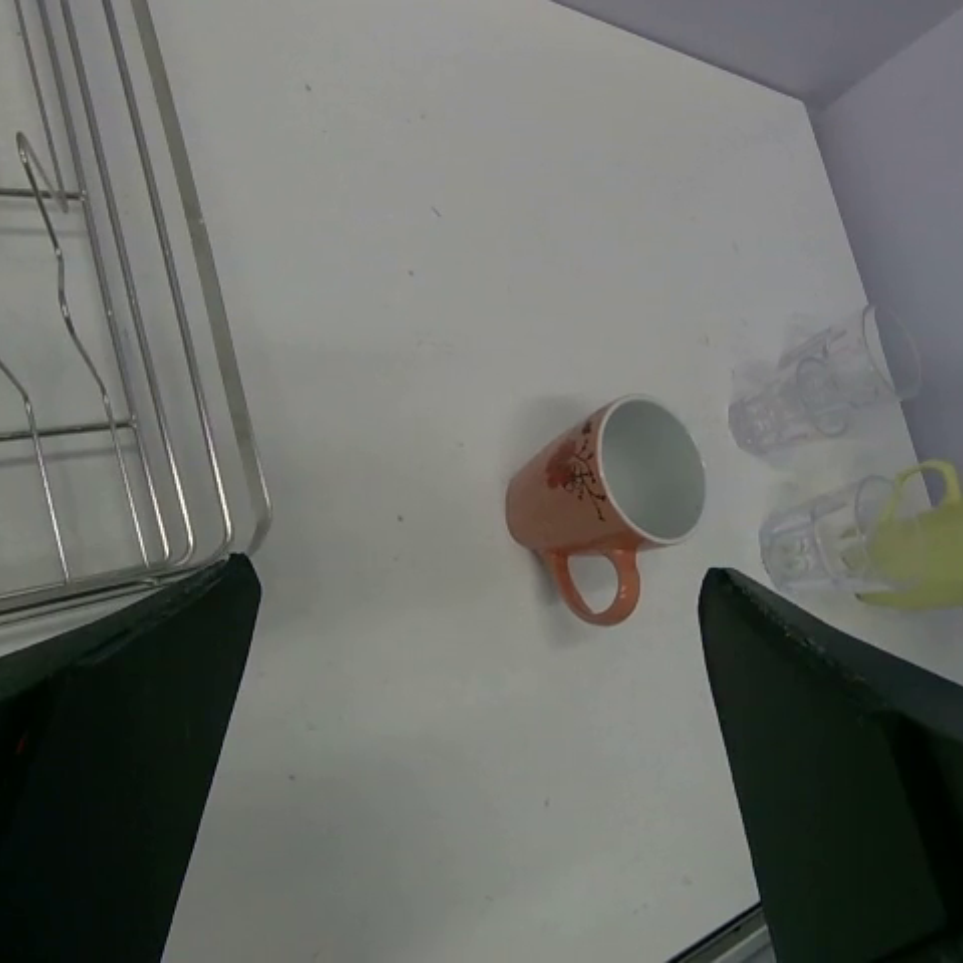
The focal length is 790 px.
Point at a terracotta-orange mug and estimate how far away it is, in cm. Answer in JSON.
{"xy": [610, 506], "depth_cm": 38.6}
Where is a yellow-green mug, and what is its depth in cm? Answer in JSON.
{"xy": [953, 556], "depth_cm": 58.5}
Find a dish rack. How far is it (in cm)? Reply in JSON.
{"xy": [65, 462], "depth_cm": 34.2}
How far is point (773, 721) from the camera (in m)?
0.109
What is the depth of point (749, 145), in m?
0.760
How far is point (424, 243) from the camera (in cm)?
49.3
